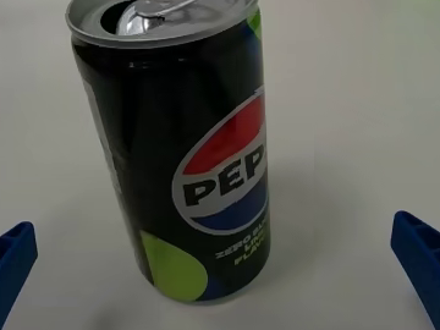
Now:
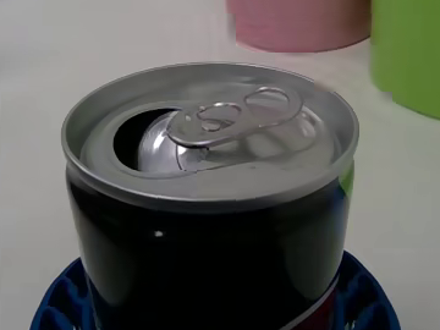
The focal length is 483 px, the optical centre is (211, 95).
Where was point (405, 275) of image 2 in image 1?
[416, 104]
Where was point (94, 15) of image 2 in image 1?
out of view
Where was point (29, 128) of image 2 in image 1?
hidden
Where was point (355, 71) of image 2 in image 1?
out of view
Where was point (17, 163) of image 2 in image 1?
[66, 31]
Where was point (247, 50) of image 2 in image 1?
out of view
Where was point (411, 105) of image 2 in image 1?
out of view
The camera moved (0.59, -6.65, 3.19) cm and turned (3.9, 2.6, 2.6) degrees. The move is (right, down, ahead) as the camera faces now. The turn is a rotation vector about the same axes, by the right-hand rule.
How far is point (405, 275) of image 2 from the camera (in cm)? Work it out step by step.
Match in image 1: (416, 104)
Lens distortion: small
Without the rotation = (416, 104) rotated by (-3.9, -2.6, -2.6) degrees = (392, 128)
Disparity in y = 128 - 275 = -147 px
Pixels from centre = 128 - 95 = 33 px
Depth = (focal length · move down - pixels from centre · move ahead) / disparity = (483 · (-6.65) - 33 · 3.19) / (-147) = (-3211.95 - 105.27) / (-147) = -3317.22 / (-147) = 22.6 cm
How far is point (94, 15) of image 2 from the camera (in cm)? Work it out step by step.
Match in image 1: out of view, so can't triangulate
Depth ≈ 59.6 cm
